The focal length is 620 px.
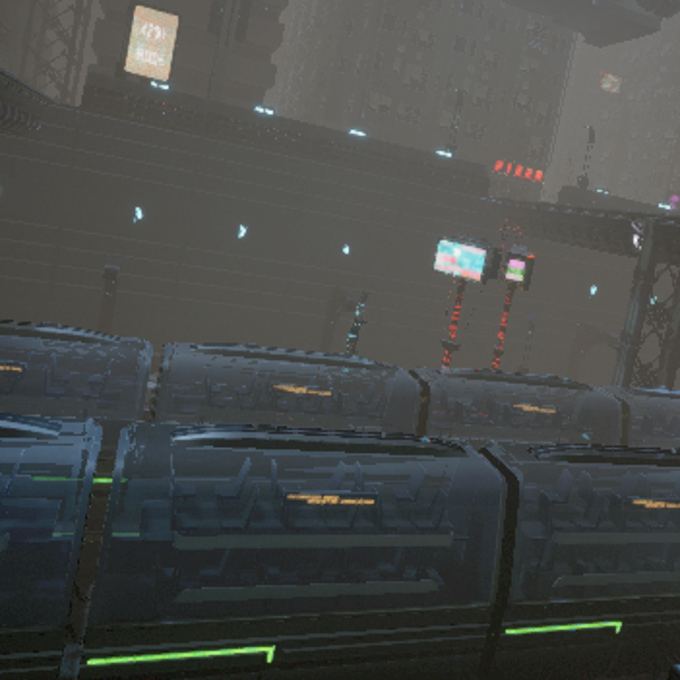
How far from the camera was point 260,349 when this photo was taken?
19.5 metres

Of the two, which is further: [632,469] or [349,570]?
[632,469]

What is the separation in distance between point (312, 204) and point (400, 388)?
1682 centimetres

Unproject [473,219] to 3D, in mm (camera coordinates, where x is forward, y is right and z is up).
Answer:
(38189, 8526, 7722)

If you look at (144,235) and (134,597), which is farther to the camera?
(144,235)

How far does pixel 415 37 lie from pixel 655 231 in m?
28.1

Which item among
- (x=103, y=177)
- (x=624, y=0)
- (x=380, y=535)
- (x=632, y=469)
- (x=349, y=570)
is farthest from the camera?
(x=624, y=0)

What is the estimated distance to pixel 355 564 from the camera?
50.9 ft

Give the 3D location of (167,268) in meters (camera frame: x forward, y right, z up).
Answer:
(34.15, -9.24, 4.08)

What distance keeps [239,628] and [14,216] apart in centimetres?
2656

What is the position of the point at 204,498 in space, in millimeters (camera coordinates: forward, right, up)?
(19076, -3797, -4354)

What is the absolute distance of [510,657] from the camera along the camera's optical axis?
14.8m

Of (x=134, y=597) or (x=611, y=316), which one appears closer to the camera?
(x=134, y=597)

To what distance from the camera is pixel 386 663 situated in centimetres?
1382

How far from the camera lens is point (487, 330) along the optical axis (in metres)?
40.5

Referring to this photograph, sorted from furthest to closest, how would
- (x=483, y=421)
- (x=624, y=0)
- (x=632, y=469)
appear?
(x=624, y=0) → (x=632, y=469) → (x=483, y=421)

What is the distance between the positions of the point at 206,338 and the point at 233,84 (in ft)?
64.8

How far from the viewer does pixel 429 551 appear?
54.4 ft

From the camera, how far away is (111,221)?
33.0 metres

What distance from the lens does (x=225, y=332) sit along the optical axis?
36.2 meters

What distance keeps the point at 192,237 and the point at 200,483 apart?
22.4 metres

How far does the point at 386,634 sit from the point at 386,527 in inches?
79.4

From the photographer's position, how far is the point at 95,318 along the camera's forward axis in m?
34.1
